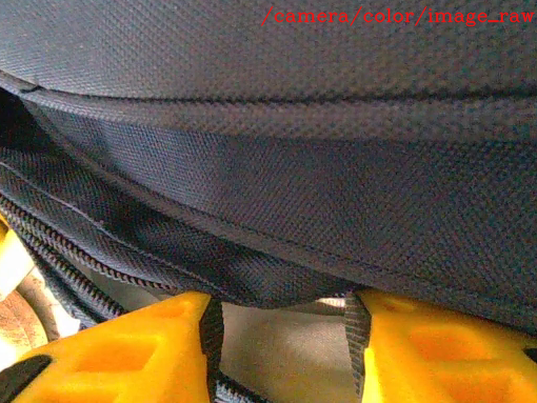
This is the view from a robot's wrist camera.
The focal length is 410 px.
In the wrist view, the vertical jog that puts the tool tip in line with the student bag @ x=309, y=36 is 63 mm up.
